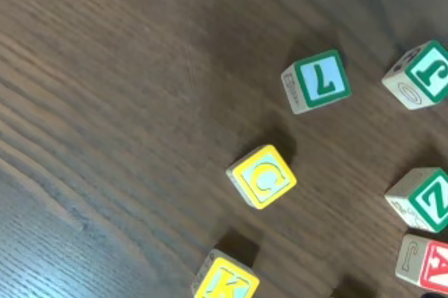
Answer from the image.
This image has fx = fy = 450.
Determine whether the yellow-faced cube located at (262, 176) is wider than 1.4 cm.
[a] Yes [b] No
a

